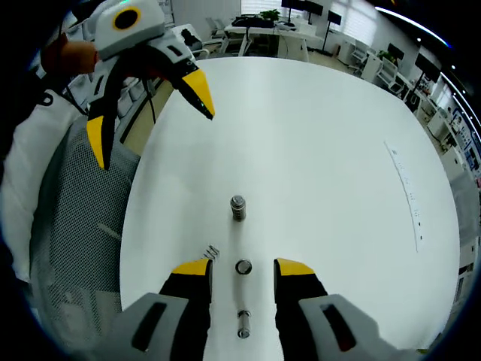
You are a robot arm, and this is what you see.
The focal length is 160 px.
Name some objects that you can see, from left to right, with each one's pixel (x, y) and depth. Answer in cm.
1. metal spring: [211, 252], 18.5 cm
2. metal cylinder: [237, 203], 15.7 cm
3. metal cylinder: [243, 267], 13.0 cm
4. white office desk: [325, 169], 24.2 cm

